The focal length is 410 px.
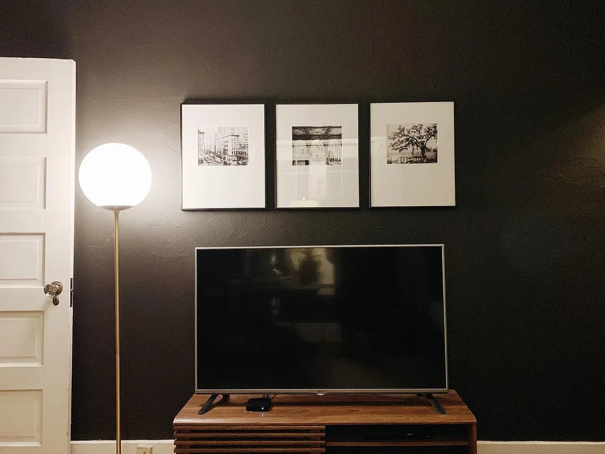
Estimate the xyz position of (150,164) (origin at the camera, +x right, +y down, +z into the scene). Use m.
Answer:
(-0.82, -0.34, 2.21)

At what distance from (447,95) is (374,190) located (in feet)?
2.11

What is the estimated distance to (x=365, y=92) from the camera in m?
2.20

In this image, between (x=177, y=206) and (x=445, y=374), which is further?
(x=177, y=206)

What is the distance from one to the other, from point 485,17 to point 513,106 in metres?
0.50

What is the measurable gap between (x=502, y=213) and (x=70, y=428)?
251 cm

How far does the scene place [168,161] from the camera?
221cm

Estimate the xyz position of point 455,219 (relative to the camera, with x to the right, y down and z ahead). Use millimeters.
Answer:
(814, -42, 2180)

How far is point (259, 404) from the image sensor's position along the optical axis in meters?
1.84

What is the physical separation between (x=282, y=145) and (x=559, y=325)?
1.73m

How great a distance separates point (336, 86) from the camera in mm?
2205

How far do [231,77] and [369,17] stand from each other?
811 millimetres

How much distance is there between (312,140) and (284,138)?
146mm

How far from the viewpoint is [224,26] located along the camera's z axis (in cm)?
221

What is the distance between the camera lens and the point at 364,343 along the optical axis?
6.22ft

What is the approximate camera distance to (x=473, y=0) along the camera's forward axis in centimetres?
219

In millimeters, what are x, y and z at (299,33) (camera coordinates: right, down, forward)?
(-16, -1043, 2207)

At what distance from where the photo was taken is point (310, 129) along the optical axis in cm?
218

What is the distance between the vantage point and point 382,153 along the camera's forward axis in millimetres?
2172
